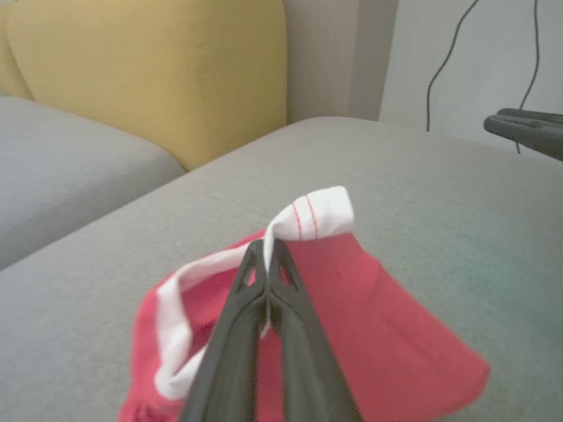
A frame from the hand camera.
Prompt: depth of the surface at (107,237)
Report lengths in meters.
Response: 0.304 meters.

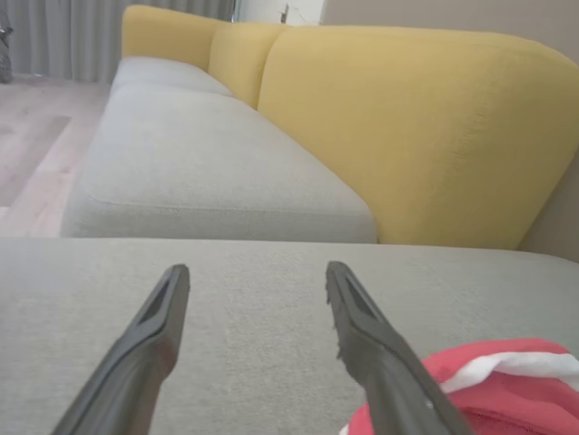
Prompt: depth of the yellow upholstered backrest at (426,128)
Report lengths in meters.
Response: 0.675 meters.

